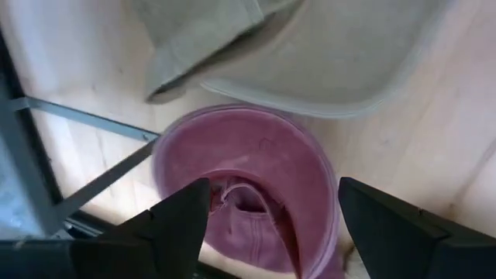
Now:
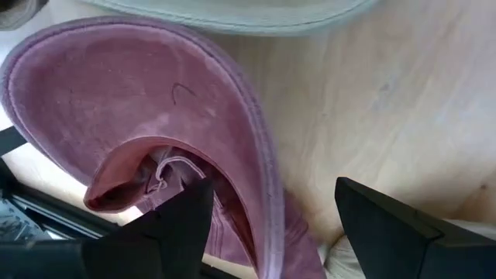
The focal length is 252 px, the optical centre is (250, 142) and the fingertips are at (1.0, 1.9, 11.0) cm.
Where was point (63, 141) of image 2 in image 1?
[169, 169]
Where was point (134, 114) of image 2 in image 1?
[224, 155]
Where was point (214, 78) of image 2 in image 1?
[295, 138]
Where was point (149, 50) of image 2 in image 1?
[256, 122]
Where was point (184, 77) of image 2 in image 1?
[272, 136]
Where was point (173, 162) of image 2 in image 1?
[238, 187]
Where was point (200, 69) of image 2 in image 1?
[286, 133]
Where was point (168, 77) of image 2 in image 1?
[260, 135]
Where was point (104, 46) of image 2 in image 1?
[230, 118]
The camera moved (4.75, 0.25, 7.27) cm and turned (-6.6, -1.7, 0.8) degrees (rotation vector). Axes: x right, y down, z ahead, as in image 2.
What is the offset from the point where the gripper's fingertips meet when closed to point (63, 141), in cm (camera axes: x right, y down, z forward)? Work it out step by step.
Match in image 1: (169, 169)
Lens distortion: small
Corrected for the turn = (169, 169) rotated by (6.6, 1.7, -0.8) degrees = (178, 141)
Shift in x = 178 - 63 = 115 px
Pixels from centre = 178 - 250 = -72 px
Depth = (focal length * move right - pixels from centre * move ahead) / shift = (252 * 4.75 - (-72) * 7.27) / 115 = (1197 - (-523.44)) / 115 = 1720.44 / 115 = 15.0 cm
Right of the camera = (x - centre x) * depth / focal length = (63 - 250) * 15.0 / 252 = -11.1 cm
Down from the camera = (y - centre y) * depth / focal length = (141 - 142) * 15.0 / 252 = -0.1 cm
Offset = (right, down, depth) - fingertips = (-11.1, -0.1, 15.0) - (1.0, 1.9, 11.0) = (-12.1, -2.0, 4.0) cm
Between the fingers? no
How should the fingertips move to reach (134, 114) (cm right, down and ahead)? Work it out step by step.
Match in image 1: (224, 155)
Lens distortion: small
Corrected for the turn = (224, 155) rotated by (6.6, 1.7, -0.8) degrees = (232, 126)
Shift in x = 232 - 134 = 98 px
Pixels from centre = 232 - 250 = -18 px
Depth = (focal length * move right - pixels from centre * move ahead) / shift = (252 * 4.75 - (-18) * 7.27) / 98 = (1197 - (-130.86)) / 98 = 1327.86 / 98 = 13.5 cm
Right of the camera = (x - centre x) * depth / focal length = (134 - 250) * 13.5 / 252 = -6.2 cm
Down from the camera = (y - centre y) * depth / focal length = (114 - 142) * 13.5 / 252 = -1.5 cm
Offset = (right, down, depth) - fingertips = (-6.2, -1.5, 13.5) - (1.0, 1.9, 11.0) = (-7.2, -3.4, 2.5) cm
Between the fingers? no
